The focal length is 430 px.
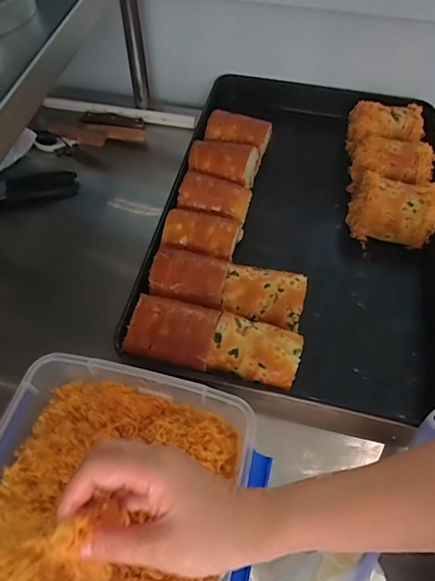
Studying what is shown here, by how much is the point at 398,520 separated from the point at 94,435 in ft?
0.965

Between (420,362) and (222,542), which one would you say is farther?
(420,362)

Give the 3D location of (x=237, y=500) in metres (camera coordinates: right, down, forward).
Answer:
(0.013, 0.134, 0.274)

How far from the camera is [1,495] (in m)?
0.399

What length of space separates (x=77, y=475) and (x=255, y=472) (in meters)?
0.197

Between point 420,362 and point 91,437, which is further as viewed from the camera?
point 420,362

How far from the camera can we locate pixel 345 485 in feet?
0.950

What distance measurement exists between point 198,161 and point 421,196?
0.336m

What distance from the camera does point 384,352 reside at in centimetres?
57.0

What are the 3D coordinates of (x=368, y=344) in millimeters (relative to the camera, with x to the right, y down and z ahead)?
(203, 73, 580)

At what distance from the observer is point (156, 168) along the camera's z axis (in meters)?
0.882

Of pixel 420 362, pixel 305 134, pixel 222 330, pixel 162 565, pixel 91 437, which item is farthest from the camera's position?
pixel 305 134

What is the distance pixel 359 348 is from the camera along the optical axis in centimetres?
58.1

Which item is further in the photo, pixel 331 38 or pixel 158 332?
pixel 331 38

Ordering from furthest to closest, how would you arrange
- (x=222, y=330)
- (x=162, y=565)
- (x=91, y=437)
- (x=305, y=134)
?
1. (x=305, y=134)
2. (x=222, y=330)
3. (x=91, y=437)
4. (x=162, y=565)

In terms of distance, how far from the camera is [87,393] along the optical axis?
46.6 cm

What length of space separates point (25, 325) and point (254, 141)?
25.12 inches

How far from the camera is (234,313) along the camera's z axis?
53.7 cm

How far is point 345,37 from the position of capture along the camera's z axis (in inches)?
34.43

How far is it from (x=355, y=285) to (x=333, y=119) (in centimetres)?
38.9

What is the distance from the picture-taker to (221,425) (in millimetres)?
451

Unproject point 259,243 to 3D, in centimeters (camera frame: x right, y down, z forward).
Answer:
(6.5, -7.2, 66.3)

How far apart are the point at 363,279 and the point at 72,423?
1.391 feet
